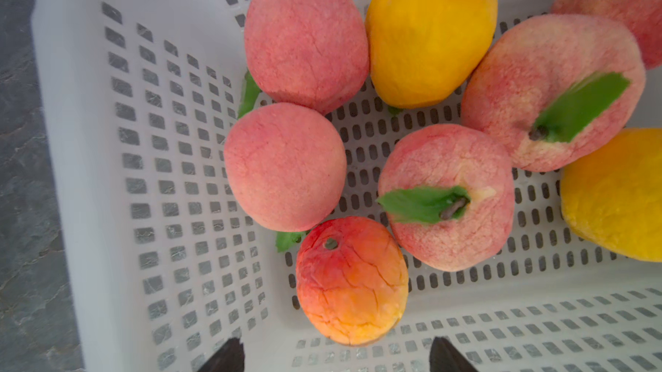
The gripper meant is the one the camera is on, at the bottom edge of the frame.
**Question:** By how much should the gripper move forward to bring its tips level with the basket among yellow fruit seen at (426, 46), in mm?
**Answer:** ~78 mm.

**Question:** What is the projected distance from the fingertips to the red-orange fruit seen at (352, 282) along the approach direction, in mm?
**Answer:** ~29 mm.

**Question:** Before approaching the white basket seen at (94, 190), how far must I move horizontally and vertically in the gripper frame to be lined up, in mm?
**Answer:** Left: 94 mm, up: 53 mm.

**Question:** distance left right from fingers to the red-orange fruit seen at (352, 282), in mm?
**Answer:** Right: 7 mm.

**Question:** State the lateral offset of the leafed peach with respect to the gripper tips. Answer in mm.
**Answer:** Right: 52 mm.

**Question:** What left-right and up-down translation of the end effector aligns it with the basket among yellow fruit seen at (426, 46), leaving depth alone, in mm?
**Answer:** Right: 43 mm, up: 102 mm.

